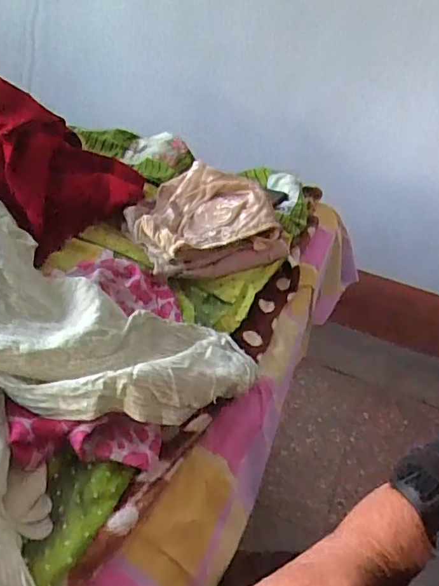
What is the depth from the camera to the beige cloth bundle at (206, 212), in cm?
70.3
